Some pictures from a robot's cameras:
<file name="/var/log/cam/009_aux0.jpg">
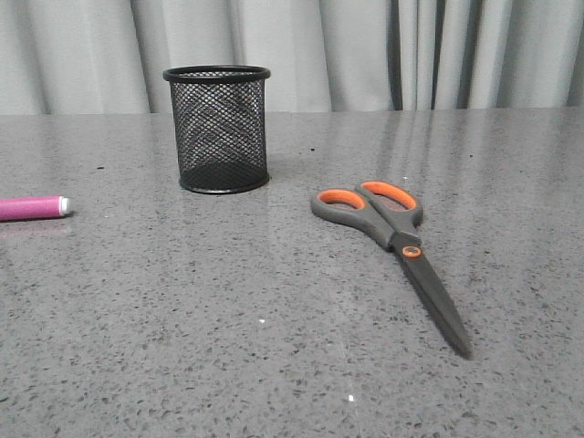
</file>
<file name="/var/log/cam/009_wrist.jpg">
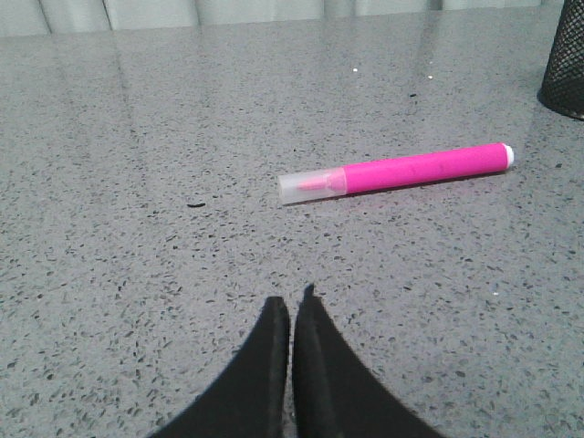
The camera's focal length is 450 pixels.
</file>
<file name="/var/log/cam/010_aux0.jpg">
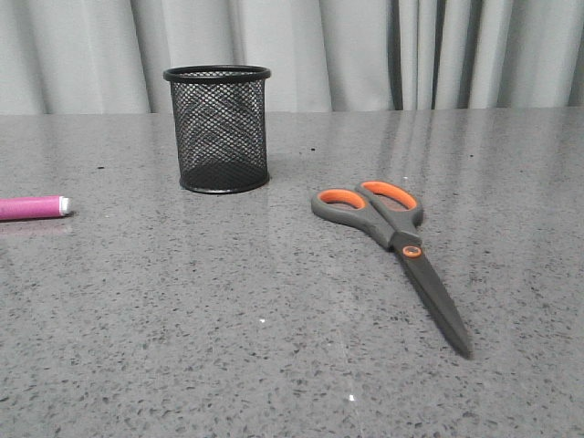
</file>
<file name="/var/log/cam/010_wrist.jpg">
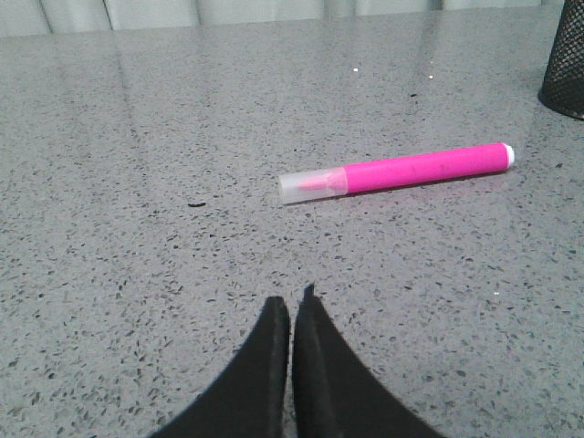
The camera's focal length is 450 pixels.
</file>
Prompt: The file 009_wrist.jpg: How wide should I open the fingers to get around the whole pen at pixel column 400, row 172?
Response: roughly 1.5 cm

